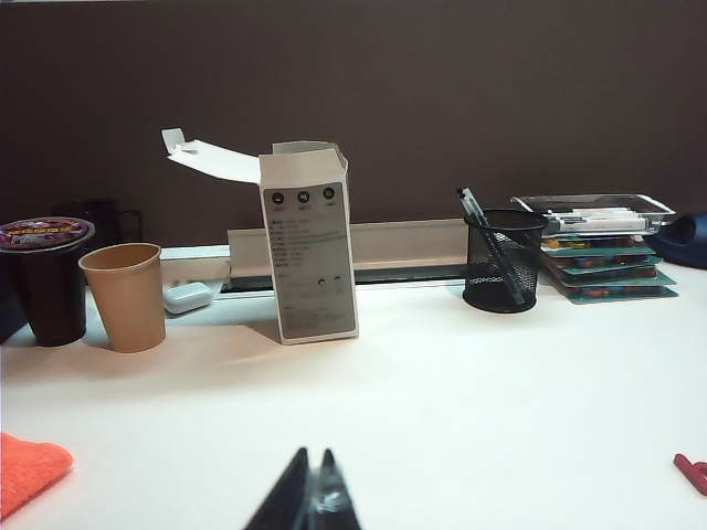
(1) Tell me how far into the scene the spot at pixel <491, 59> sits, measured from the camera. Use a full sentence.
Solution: The spot at pixel <491, 59> lies at roughly 662 millimetres from the camera.
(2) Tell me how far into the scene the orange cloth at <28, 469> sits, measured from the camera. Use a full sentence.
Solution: The orange cloth at <28, 469> lies at roughly 332 millimetres from the camera.
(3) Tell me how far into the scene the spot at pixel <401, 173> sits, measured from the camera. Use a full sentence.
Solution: The spot at pixel <401, 173> lies at roughly 710 millimetres from the camera.
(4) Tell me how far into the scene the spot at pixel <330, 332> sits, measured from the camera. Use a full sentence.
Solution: The spot at pixel <330, 332> lies at roughly 514 millimetres from the camera.
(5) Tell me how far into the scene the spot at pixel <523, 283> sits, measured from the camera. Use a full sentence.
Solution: The spot at pixel <523, 283> lies at roughly 560 millimetres from the camera.
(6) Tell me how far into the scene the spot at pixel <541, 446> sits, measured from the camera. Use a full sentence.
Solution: The spot at pixel <541, 446> lies at roughly 360 millimetres from the camera.
